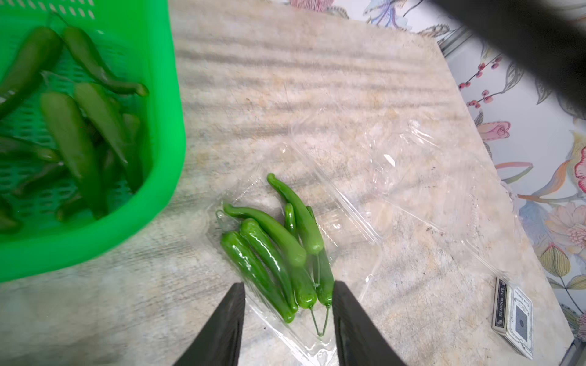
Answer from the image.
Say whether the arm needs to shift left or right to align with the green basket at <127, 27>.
left
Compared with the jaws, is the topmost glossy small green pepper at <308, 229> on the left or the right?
right
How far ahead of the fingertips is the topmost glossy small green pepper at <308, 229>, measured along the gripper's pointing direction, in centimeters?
11.9
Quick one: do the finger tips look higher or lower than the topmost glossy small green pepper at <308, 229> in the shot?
lower
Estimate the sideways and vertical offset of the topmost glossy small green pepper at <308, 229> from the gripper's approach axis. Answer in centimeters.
right 2.0, down 6.4
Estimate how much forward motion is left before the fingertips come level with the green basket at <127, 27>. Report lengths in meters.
0.207
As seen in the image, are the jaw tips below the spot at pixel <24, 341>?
no
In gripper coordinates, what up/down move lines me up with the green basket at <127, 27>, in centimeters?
up 12.5
